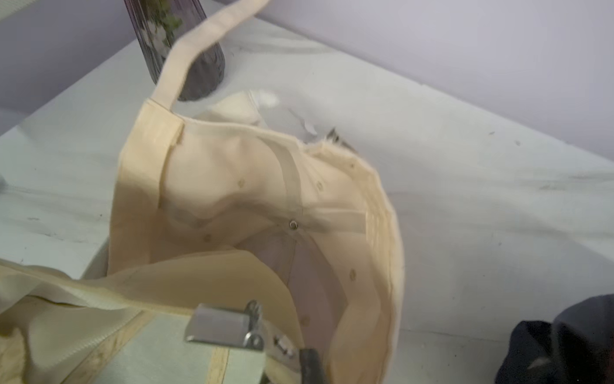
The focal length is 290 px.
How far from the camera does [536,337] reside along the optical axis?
183 millimetres

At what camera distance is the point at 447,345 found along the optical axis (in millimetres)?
249

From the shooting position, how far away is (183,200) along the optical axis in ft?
0.715

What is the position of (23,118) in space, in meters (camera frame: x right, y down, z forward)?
(-0.422, -0.102, 0.413)

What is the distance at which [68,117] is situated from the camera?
39.9cm

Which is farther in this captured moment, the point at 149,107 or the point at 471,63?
the point at 471,63

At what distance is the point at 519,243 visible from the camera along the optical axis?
291 millimetres

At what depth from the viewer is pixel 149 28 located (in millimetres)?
331

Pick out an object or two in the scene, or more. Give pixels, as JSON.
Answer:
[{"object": "small silver metal clip buckle", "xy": [224, 325]}]

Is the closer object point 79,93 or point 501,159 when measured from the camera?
point 501,159

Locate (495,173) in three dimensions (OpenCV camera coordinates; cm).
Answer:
(20.2, -1.8, 33.1)

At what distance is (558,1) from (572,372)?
0.305 metres

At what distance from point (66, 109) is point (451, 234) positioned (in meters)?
0.525

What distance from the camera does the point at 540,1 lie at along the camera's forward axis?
11.81 inches

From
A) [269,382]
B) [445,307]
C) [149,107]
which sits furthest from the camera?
[445,307]

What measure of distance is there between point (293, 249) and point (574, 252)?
26.2cm

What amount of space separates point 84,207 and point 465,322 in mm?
411

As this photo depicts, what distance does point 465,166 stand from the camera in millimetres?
337
